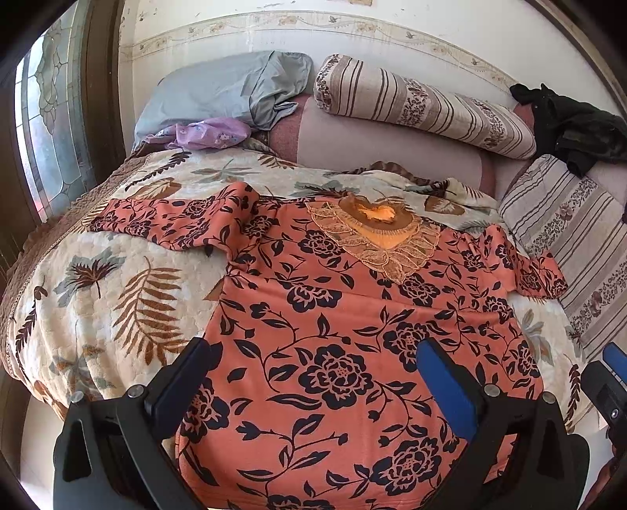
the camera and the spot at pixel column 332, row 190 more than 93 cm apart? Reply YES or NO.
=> NO
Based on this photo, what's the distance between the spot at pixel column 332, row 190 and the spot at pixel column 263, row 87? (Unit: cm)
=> 43.8 cm
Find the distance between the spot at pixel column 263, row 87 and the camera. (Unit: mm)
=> 586 mm
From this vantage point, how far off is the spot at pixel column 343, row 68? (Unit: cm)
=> 47.6 cm
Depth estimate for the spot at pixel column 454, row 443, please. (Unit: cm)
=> 17.8 cm
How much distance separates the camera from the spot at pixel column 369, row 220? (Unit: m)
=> 0.451 m
